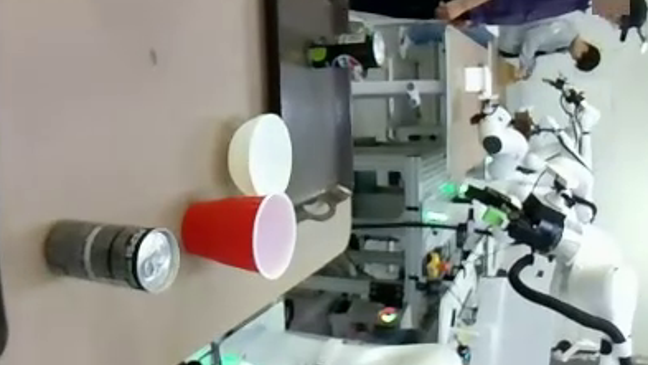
[request] What gripper opening do I need for the can at pixel (x=137, y=258)?
[reply] approximately 5.1 centimetres
[request] Of the tray at pixel (x=305, y=5) and the red cup at pixel (x=248, y=233), which sits deeper in the scene?
[reply] the tray
[request] How far back from the lens is the can at pixel (x=137, y=258)?
[reply] approximately 49.9 centimetres
